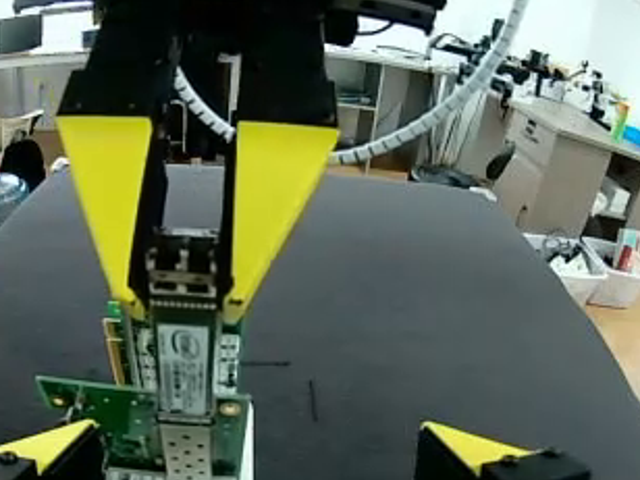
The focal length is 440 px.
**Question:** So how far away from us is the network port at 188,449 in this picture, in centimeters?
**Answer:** 12.3 centimeters.

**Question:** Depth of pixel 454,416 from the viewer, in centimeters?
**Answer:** 30.6 centimeters.

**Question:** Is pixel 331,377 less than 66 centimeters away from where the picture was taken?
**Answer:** Yes.

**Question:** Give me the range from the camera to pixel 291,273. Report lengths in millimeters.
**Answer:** 431 millimeters.

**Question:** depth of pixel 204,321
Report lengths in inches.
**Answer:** 4.0 inches.

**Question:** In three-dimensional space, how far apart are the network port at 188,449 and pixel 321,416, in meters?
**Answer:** 0.181 meters.

